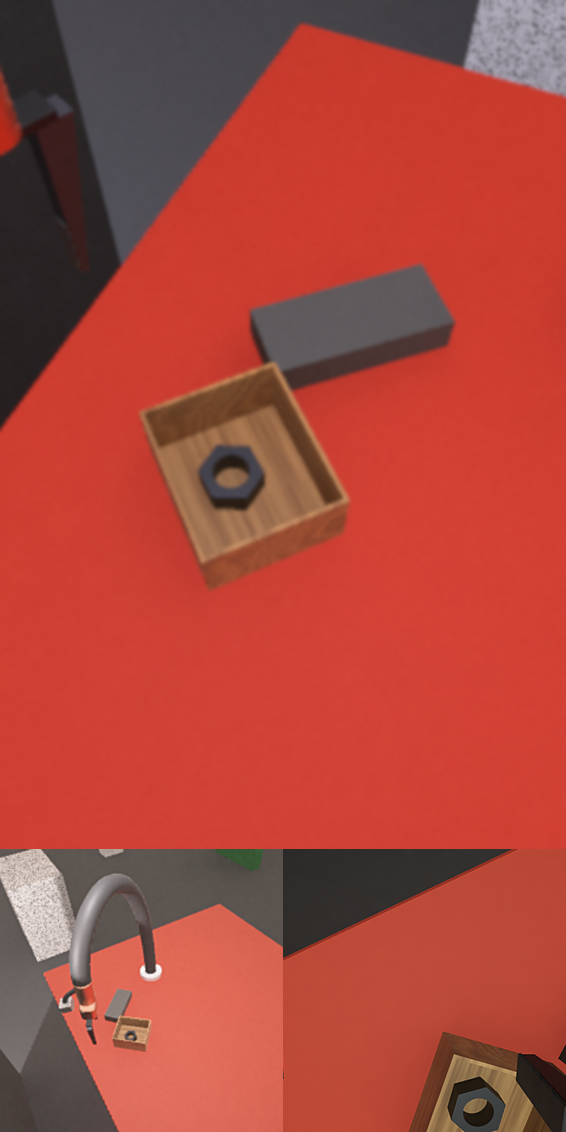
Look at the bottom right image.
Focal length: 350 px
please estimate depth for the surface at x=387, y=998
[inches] 10.9 inches from the camera.
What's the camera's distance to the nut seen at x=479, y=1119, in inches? Around 11.4 inches.
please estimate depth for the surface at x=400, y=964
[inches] That's 10.8 inches.
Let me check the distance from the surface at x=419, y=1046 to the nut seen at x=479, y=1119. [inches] 3.0 inches
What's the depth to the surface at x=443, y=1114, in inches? That's 11.7 inches.
